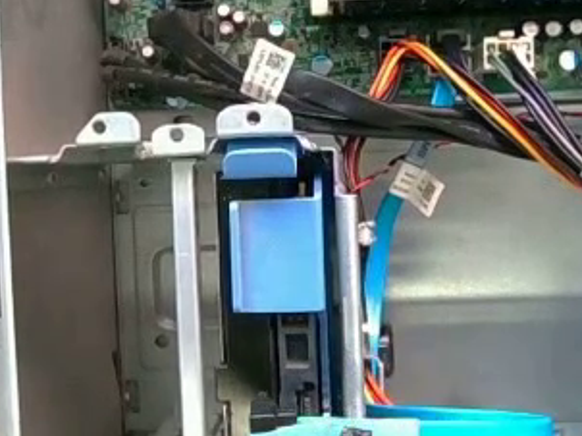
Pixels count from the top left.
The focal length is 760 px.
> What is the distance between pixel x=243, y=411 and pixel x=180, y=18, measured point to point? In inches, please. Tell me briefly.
Approximately 5.7 inches.
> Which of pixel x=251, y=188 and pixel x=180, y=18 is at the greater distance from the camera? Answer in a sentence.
Pixel x=180, y=18 is the farther one.
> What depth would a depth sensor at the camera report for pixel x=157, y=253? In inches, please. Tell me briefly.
Close to 13.2 inches.
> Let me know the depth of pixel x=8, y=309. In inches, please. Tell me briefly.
Roughly 6.8 inches.
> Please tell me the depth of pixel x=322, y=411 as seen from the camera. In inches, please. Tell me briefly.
Roughly 7.3 inches from the viewpoint.
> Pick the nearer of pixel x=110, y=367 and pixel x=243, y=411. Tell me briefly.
Pixel x=243, y=411.
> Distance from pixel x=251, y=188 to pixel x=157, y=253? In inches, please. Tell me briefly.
Somewhere around 6.6 inches.
